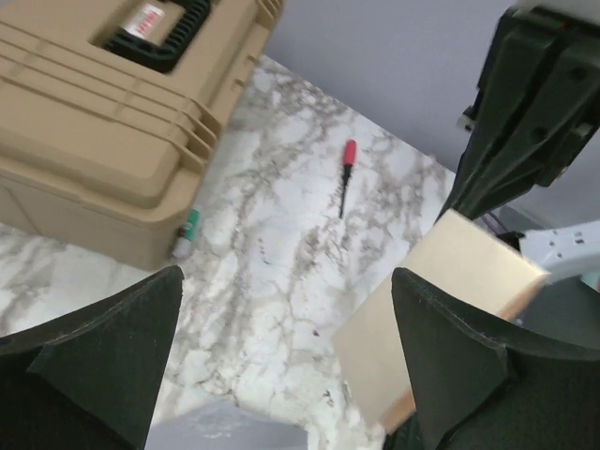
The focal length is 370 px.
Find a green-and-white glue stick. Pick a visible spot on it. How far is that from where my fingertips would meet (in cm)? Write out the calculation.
Where the fingertips would meet: pixel (286, 276), depth ≈ 14.9 cm
Green-and-white glue stick: pixel (182, 250), depth ≈ 49.7 cm
Ahead = object depth - fingertip depth = 49.7 - 14.9 = 34.8 cm
Right of the fingertips ≈ -15.7 cm
Down from the fingertips ≈ 1.0 cm
Total distance = √(ahead² + right² + down²) = √(34.8² + (-15.7)² + 1.0²) = 38.2 cm
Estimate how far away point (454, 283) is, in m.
0.201
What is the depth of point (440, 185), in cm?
73.6
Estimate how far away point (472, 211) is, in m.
0.227
